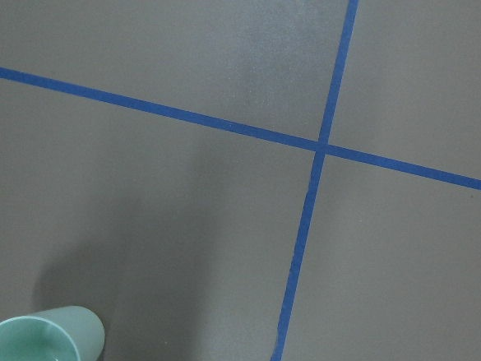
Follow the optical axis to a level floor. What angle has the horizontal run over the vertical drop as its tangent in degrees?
6
